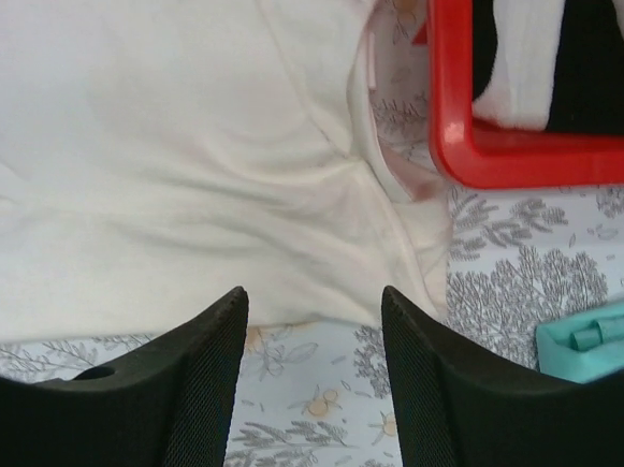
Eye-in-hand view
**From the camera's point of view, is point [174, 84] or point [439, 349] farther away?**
Point [174, 84].

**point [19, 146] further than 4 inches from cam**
Yes.

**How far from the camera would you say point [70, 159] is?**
Approx. 9.3 inches.

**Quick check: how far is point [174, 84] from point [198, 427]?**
Approx. 7.7 inches.

